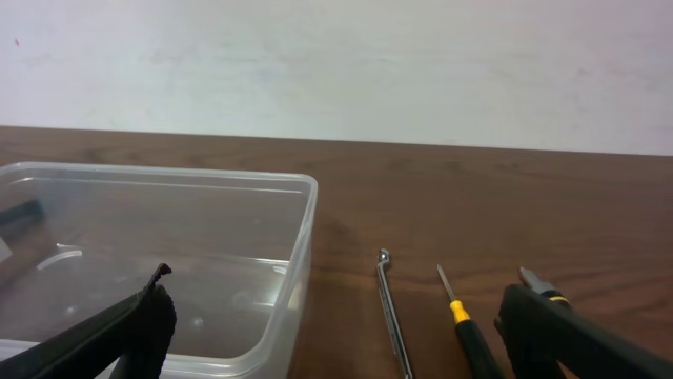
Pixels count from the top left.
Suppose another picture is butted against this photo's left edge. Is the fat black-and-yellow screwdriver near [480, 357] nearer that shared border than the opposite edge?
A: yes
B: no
B
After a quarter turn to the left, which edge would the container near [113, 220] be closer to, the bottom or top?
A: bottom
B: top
A
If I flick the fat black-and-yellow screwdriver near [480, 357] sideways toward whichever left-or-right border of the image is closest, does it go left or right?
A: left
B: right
B
